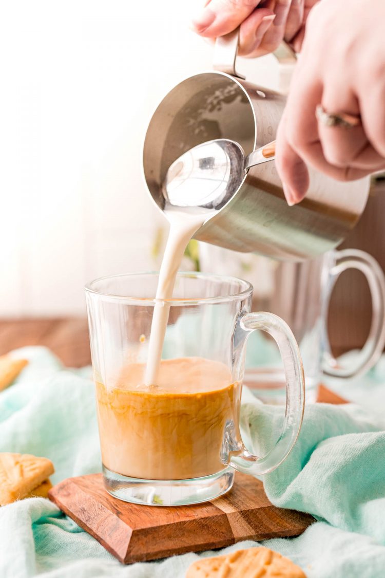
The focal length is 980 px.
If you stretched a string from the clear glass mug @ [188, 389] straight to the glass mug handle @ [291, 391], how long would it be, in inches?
1.9 inches
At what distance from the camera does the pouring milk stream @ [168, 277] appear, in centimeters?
49.1 centimeters
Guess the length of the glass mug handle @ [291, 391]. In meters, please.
0.074 meters
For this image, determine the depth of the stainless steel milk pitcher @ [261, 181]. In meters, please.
0.497 meters
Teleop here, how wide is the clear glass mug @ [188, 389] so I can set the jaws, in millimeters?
110 millimeters
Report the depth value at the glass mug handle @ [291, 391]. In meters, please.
0.461 meters
